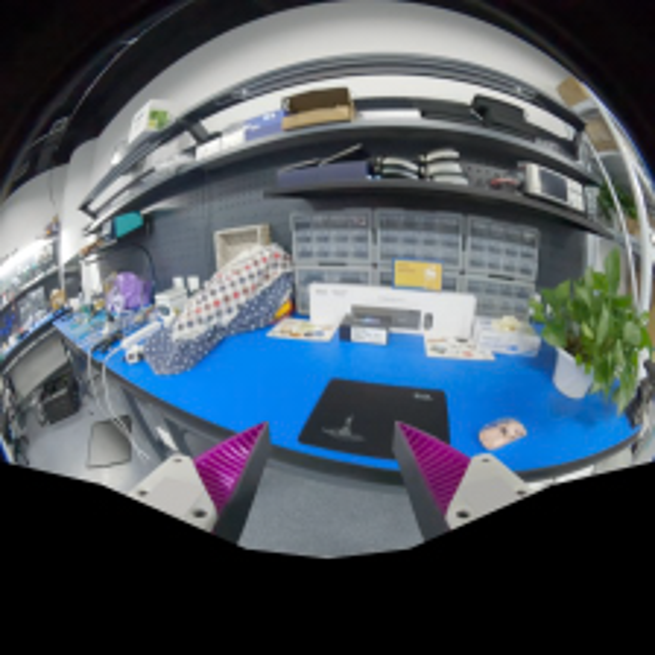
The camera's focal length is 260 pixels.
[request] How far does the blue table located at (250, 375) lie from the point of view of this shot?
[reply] approximately 23.9 inches
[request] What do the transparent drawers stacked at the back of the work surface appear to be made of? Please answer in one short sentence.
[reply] They appear to be made of clear plastic.
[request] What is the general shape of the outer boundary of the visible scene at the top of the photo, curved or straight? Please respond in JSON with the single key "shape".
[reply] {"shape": "curved"}
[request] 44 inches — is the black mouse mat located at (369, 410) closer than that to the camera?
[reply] yes
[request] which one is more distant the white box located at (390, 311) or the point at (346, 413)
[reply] the white box located at (390, 311)
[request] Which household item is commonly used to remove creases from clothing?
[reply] An iron
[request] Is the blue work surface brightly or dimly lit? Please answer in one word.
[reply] Brightly
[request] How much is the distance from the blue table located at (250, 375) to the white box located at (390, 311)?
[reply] approximately 18.1 inches
